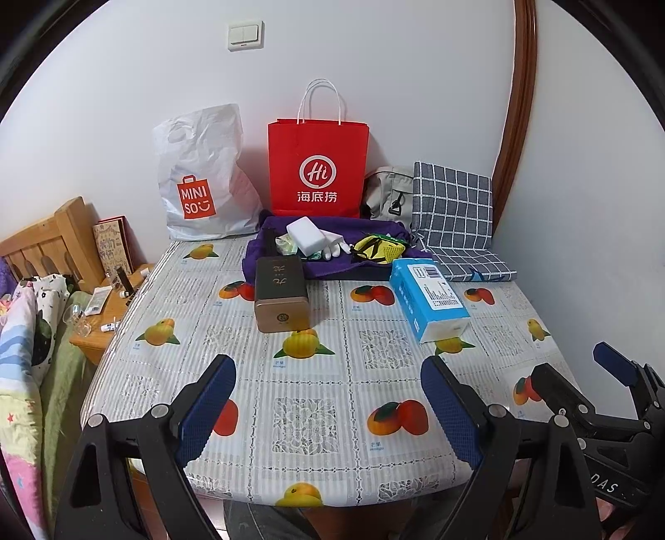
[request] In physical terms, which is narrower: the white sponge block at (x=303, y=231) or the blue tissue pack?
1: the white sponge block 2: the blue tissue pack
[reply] 1
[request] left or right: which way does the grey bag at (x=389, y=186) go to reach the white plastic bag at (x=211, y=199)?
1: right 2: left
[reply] 2
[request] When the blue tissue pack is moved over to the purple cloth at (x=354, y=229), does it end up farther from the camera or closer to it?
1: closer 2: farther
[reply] 2
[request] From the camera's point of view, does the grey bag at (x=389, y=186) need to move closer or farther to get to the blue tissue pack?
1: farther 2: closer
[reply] 2
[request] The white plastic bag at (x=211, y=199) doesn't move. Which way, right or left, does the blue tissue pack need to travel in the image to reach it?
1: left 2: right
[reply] 1
